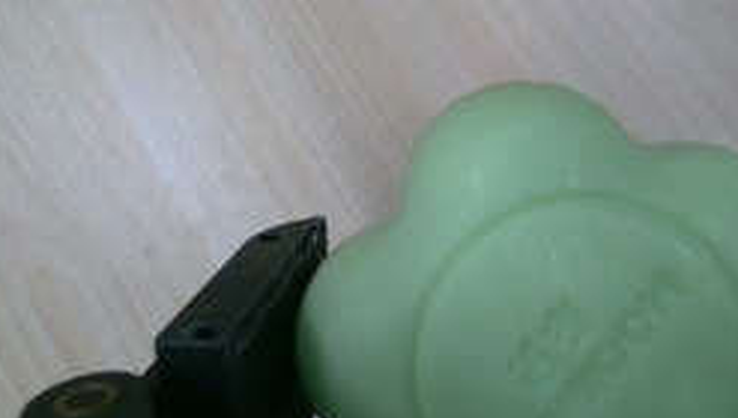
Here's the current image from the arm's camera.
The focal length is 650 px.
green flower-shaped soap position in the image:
[557, 338]
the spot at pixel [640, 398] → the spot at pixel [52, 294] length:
13.6 cm.
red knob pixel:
Red knob not visible.
